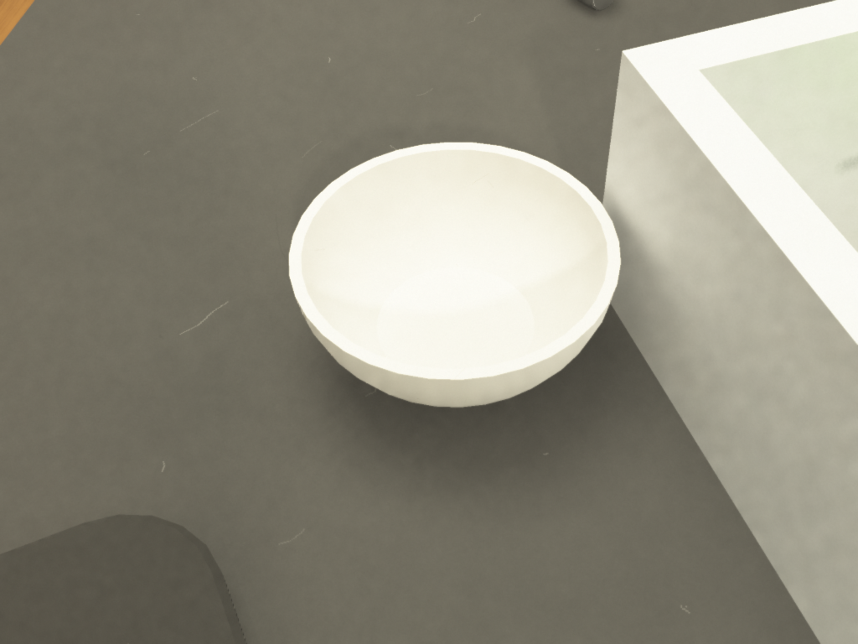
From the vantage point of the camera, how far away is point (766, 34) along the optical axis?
0.785 feet

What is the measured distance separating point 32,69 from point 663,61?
0.238 m

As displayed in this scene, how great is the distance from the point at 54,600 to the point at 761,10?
0.308m

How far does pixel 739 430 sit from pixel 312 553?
10.1 centimetres

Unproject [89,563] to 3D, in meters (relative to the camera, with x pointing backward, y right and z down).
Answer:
(-0.229, -0.075, 0.053)

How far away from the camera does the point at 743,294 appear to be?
21.3cm

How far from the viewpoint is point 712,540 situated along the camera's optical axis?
9.38 inches

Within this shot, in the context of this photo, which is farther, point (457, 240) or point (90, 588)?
point (457, 240)

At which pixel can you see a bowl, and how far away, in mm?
[454, 272], 291 mm

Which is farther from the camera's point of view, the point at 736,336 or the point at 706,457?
the point at 706,457

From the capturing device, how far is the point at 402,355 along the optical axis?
10.71 inches

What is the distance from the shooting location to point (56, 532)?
0.245 meters

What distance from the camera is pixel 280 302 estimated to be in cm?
29.1

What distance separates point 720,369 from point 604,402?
40 millimetres

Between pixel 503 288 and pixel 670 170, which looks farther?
pixel 503 288

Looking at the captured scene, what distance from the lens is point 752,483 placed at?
23.2 centimetres

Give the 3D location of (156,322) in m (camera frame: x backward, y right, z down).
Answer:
(-0.288, -0.076, 0.000)

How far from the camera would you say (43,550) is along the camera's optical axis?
0.231 metres
